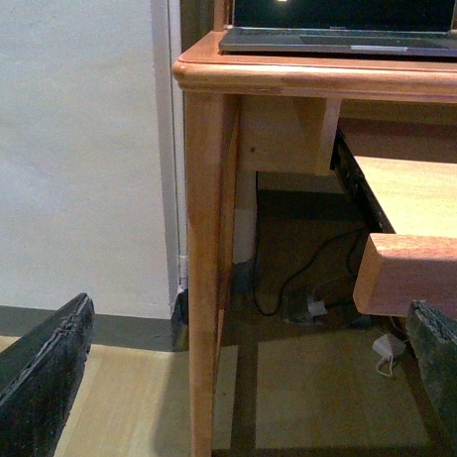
To reach the desk leg, the hand has to go left.
In this image, the depth of the desk leg is roughly 37.3 cm.
